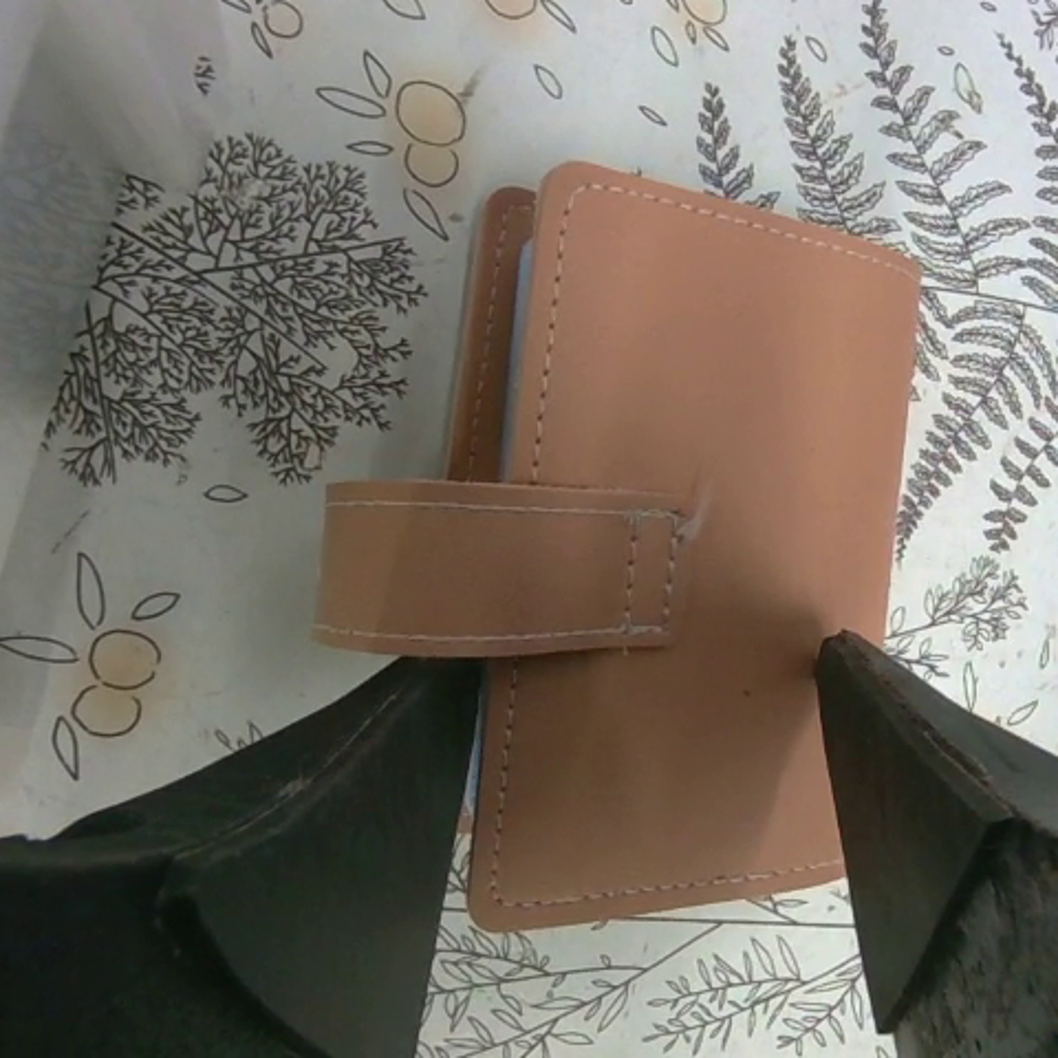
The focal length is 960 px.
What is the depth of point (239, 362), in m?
0.143
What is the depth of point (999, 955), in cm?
7.3
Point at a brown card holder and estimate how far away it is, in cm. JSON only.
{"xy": [646, 567], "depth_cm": 13.4}
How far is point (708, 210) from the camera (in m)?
0.138
